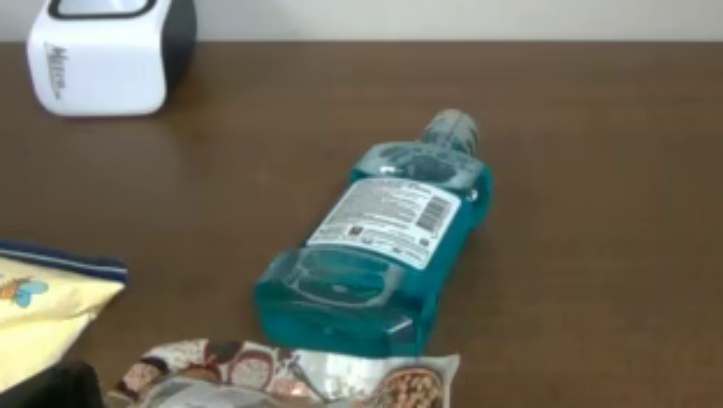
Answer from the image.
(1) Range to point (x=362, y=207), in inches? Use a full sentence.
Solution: The z-distance from the camera to point (x=362, y=207) is 14.5 inches.
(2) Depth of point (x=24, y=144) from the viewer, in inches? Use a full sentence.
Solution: The distance from the camera to point (x=24, y=144) is 20.7 inches.
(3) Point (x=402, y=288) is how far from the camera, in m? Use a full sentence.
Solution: In camera coordinates, point (x=402, y=288) has a depth of 0.321 metres.
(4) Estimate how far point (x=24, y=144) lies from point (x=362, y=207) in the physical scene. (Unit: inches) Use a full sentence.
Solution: The vector from point (x=362, y=207) to point (x=24, y=144) has a length of 10.8 inches.
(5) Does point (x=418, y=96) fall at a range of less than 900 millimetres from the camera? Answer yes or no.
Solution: yes
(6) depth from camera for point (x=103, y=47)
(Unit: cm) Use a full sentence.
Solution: Measured from the camera, point (x=103, y=47) is 51.5 centimetres away.
